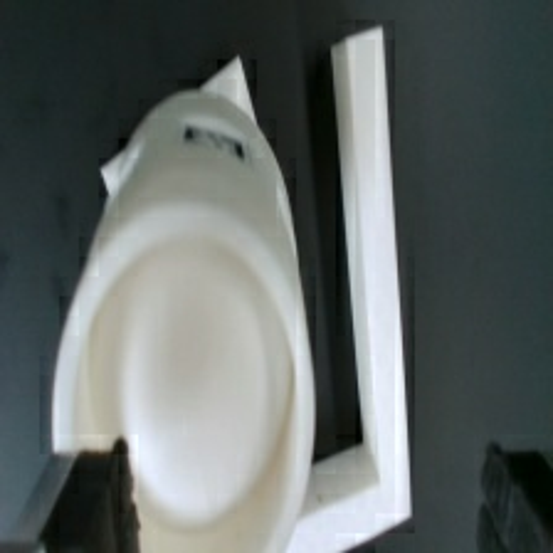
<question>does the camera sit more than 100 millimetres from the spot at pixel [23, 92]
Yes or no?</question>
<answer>yes</answer>
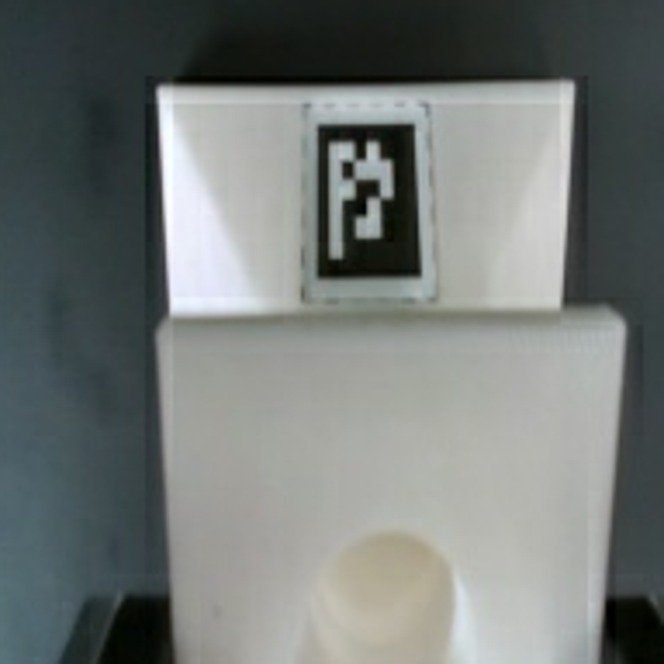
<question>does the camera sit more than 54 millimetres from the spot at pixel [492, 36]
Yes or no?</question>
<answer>yes</answer>
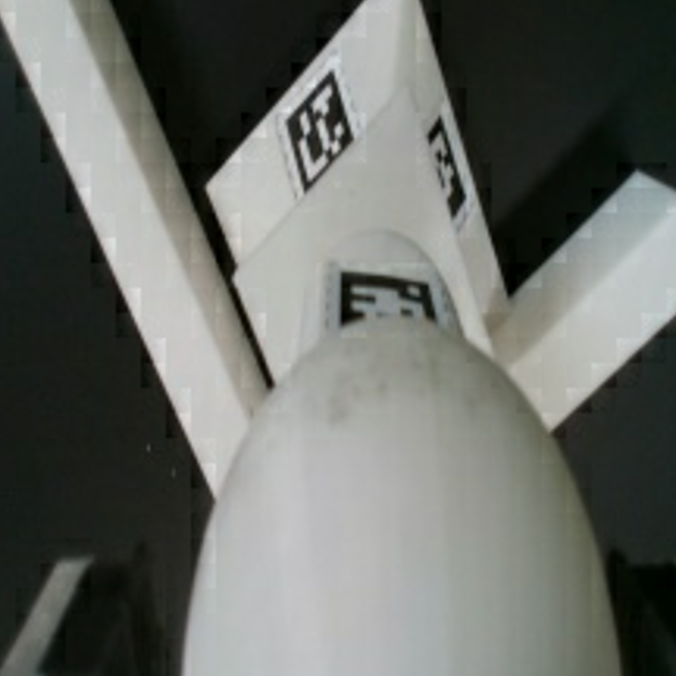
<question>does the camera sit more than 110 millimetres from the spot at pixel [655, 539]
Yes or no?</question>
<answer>yes</answer>
